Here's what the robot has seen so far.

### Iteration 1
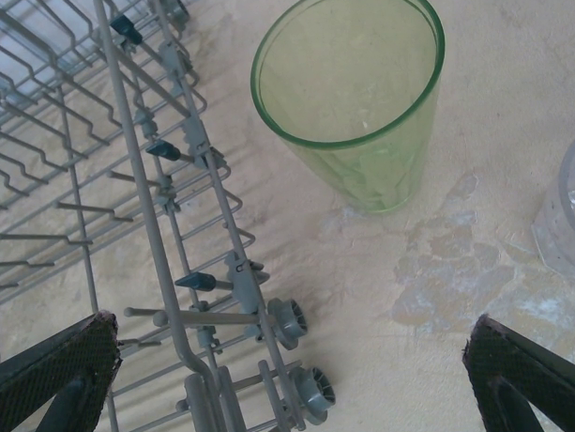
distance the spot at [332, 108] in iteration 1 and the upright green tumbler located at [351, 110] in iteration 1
About 0.019 m.

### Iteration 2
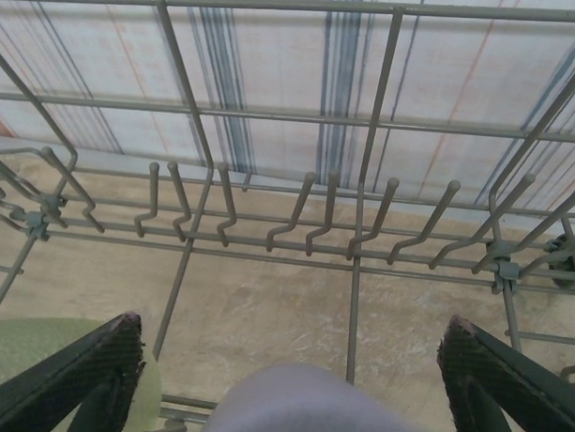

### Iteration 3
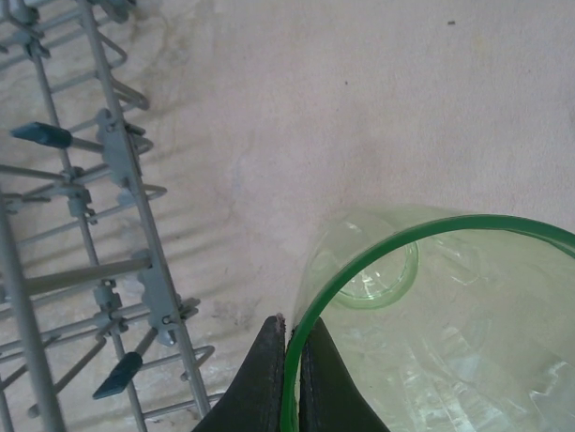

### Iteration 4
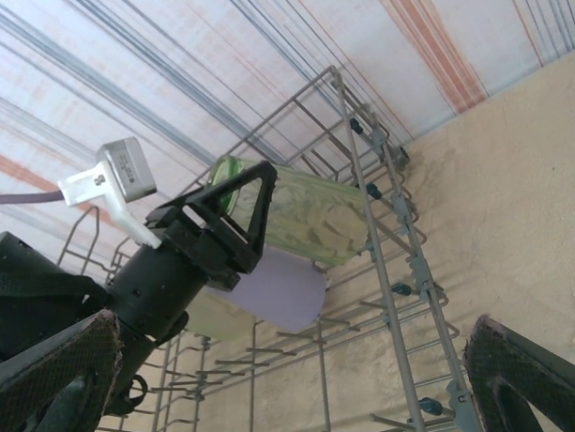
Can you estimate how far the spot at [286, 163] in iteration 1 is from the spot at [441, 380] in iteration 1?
About 0.193 m.
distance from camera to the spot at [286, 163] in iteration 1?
About 0.311 m.
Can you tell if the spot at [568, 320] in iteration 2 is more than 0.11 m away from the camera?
Yes.
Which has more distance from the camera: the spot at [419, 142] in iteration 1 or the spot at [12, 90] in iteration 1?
The spot at [12, 90] in iteration 1.
